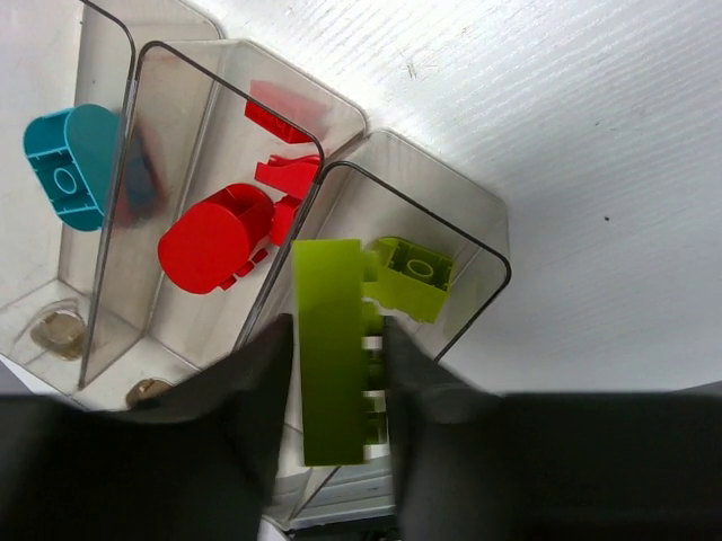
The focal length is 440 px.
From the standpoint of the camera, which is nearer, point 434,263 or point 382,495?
point 434,263

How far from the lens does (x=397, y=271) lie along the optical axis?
21.2 centimetres

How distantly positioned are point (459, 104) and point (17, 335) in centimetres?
30.3

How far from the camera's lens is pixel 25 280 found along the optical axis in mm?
338

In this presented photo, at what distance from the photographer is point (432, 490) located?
61mm

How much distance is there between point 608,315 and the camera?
216 mm

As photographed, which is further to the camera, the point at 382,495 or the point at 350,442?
the point at 382,495

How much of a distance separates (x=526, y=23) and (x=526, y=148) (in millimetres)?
48

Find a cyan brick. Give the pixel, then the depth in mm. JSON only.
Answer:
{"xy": [69, 163], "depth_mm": 218}

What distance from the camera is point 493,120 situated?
0.190m

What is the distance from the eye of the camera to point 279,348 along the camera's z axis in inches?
4.90

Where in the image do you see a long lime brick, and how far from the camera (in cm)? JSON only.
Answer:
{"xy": [327, 338], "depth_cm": 13.2}

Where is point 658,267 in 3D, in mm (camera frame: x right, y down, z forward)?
(139, -3, 199)

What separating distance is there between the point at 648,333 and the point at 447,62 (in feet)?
0.527

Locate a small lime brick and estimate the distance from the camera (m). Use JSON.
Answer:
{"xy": [413, 276], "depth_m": 0.206}

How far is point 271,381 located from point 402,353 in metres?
0.035

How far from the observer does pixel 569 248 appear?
0.207m

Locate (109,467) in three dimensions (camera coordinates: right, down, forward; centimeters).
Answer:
(-2.6, 2.1, 4.7)

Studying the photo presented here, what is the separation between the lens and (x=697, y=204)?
182mm

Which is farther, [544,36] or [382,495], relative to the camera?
[382,495]
